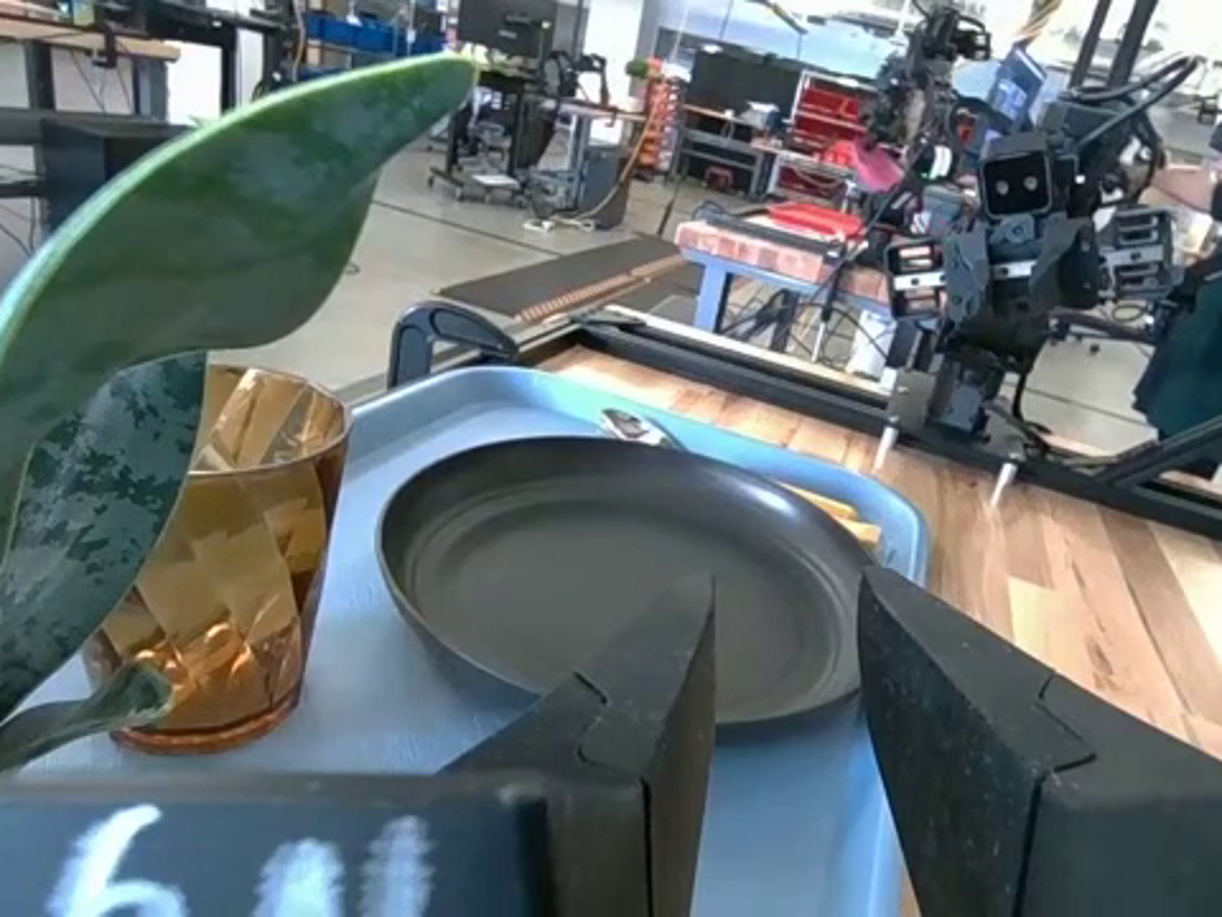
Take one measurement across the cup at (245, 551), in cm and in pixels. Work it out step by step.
Actual size ~ 13.0 cm
Opposite edges: (158, 749), (317, 388)
Size in pixels = sqrt((317 - 158)**2 + (749 - 388)**2) = 394 px
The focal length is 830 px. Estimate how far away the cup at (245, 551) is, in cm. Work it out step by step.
Distance = focal length * actual size / size in pixels = 830 * 13.0 / 394 = 27.4 cm
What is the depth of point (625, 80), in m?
4.896
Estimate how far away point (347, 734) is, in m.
0.300
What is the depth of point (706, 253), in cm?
180.3
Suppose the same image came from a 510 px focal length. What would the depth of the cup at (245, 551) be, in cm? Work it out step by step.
Distance = focal length * actual size / size in pixels = 510 * 13.0 / 394 = 16.8 cm
